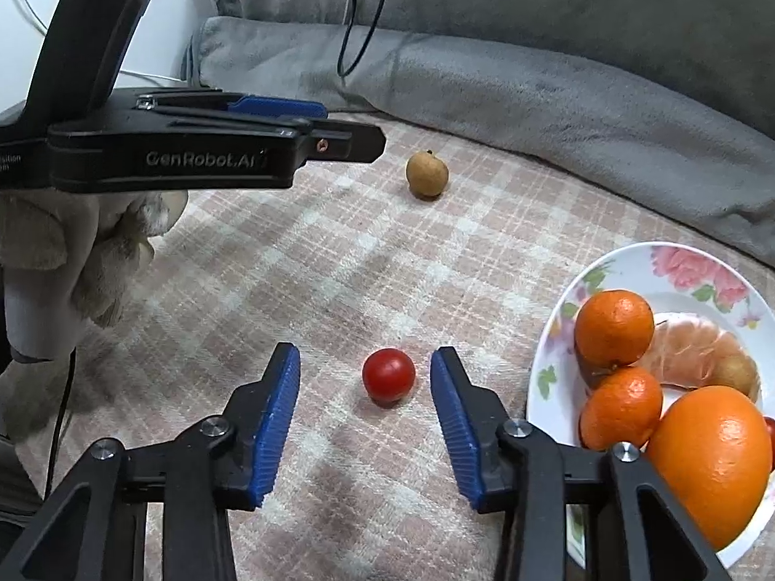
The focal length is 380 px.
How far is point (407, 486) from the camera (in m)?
0.15
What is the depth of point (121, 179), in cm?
9.2
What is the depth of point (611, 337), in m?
0.13
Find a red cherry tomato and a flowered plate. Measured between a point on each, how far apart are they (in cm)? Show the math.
Red cherry tomato: at (387, 375), depth ≈ 16.5 cm
Flowered plate: at (660, 265), depth ≈ 15.9 cm
Gap in the image plane ≈ 15.8 cm
Depth gap = 16.5 - 15.9 = 0.6 cm
Distance = √(gap in the image plane² + depth gap²) = √(15.8² + 0.6²) = 15.8 cm
